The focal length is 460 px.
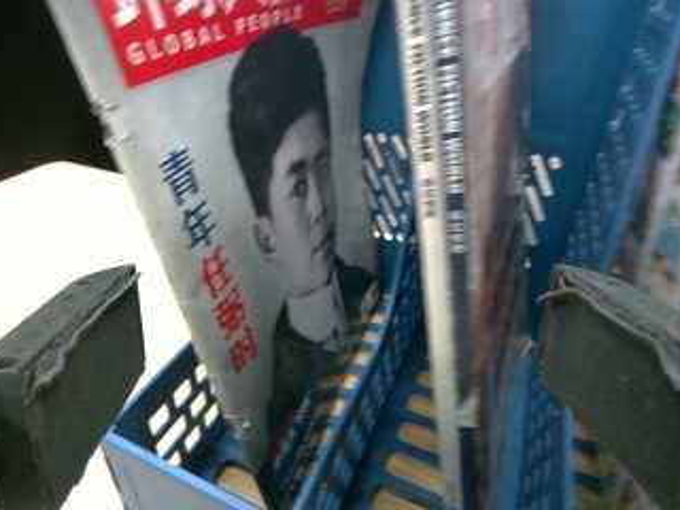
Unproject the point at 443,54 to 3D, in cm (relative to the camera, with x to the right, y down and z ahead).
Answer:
(2.2, -4.4, 10.3)

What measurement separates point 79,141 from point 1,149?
24.4 centimetres

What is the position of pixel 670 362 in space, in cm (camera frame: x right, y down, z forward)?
(4.5, 1.5, 6.7)

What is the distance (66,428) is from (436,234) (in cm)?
9.2

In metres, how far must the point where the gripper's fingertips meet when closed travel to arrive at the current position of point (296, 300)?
0.14

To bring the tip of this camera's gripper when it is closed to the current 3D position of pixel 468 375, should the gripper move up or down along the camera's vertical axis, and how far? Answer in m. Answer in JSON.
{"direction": "down", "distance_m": 0.029}

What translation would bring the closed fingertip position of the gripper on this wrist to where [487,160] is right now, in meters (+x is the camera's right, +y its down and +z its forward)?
(0.050, -0.038, 0.047)

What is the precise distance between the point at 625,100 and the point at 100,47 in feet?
0.78

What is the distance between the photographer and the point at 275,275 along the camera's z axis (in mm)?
223

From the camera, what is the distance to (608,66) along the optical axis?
268 millimetres

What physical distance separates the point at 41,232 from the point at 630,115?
0.52 meters

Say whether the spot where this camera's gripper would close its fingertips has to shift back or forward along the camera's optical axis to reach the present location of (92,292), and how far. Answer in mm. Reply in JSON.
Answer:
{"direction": "back", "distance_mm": 36}

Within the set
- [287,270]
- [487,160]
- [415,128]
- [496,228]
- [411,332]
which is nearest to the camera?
[415,128]

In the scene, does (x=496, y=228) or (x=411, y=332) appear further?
(x=411, y=332)

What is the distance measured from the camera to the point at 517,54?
8.46 inches

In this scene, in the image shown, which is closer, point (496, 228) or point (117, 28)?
point (117, 28)

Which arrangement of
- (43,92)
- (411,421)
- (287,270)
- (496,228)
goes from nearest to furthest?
(496,228) → (287,270) → (411,421) → (43,92)

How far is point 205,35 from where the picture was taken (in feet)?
0.55

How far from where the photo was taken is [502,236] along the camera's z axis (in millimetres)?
200

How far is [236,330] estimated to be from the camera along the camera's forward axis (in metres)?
0.19

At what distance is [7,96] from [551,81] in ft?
5.54

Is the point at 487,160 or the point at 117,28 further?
the point at 487,160

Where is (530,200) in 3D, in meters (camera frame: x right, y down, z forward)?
(0.124, -0.036, 0.315)

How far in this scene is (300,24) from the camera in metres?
0.23

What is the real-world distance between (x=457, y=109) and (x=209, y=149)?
10.3 centimetres

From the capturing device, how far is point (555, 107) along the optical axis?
287mm

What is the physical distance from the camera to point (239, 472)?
0.842 feet
